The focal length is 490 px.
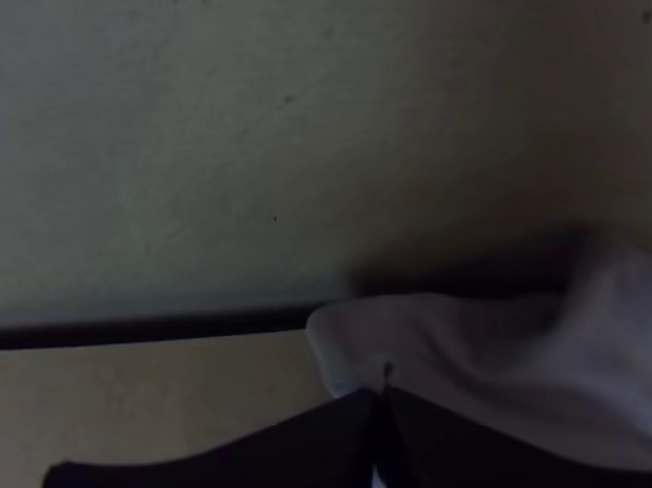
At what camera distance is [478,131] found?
0.485 ft

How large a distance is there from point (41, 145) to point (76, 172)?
16 millimetres

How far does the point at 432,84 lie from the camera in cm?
13.0

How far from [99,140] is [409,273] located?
5.61 inches

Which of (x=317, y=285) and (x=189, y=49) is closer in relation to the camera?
(x=189, y=49)

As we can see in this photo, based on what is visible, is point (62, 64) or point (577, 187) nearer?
point (62, 64)

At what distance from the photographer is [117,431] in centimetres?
17.2

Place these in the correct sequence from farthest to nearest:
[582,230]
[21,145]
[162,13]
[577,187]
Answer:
[582,230], [577,187], [21,145], [162,13]

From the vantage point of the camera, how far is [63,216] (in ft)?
0.50

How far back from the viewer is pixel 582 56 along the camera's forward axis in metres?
0.12

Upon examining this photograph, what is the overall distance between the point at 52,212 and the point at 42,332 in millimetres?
105

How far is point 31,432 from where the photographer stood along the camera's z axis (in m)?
0.17

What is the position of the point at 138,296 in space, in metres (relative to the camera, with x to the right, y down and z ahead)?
(-0.083, 0.022, 0.202)

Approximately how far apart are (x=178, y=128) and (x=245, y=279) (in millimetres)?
85

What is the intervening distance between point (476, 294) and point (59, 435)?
212 mm

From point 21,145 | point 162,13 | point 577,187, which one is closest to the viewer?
point 162,13

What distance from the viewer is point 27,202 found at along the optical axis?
14.3cm

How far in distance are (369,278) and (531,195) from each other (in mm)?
79

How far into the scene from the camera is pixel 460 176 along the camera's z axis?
165mm

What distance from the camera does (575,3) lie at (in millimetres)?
107

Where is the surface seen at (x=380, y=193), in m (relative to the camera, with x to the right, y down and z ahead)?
(0.019, -0.018, 0.169)

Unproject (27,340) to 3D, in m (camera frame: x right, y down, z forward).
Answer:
(-0.167, 0.050, 0.227)

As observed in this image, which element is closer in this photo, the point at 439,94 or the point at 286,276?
the point at 439,94
